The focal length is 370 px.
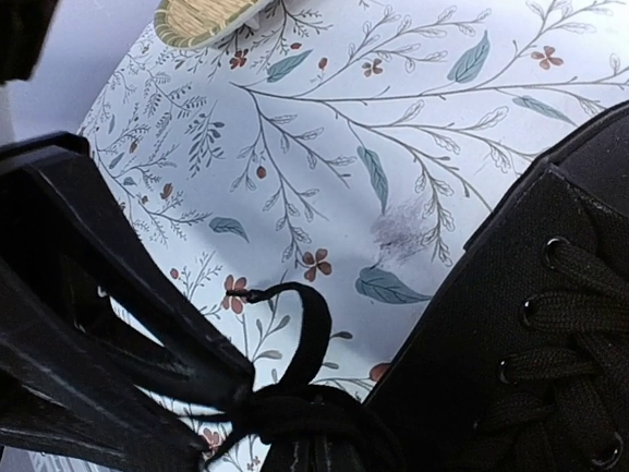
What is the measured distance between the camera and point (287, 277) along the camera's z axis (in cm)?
16.6

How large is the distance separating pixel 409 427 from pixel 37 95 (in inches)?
21.05

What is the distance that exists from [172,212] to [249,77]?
0.099 meters

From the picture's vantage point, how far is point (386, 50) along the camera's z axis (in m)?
0.174

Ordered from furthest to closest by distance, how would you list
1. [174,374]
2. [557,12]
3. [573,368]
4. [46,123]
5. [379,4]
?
[46,123] → [379,4] → [557,12] → [174,374] → [573,368]

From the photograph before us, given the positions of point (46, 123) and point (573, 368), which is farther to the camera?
point (46, 123)

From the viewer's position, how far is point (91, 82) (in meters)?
0.413

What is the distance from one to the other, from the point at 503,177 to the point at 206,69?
0.224m

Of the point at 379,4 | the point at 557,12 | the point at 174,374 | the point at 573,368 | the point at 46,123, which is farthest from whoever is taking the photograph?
the point at 46,123

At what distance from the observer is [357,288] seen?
5.81 inches

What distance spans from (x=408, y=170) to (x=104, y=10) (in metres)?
0.469

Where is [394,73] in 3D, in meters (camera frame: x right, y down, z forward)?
(0.039, -0.079, 0.168)

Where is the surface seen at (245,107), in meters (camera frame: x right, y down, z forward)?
(-0.042, -0.079, 0.215)

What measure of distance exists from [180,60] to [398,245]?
0.257 m

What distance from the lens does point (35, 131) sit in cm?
39.1

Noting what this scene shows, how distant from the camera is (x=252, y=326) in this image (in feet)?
0.551

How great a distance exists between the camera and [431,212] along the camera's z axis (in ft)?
0.462

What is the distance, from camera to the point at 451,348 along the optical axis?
9.4 centimetres

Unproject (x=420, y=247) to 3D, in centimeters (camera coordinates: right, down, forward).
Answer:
(4.1, 0.5, 13.9)

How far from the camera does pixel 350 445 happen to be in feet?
0.236

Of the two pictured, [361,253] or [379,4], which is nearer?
[361,253]

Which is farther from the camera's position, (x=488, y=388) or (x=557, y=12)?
(x=557, y=12)

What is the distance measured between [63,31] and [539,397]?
0.554 meters
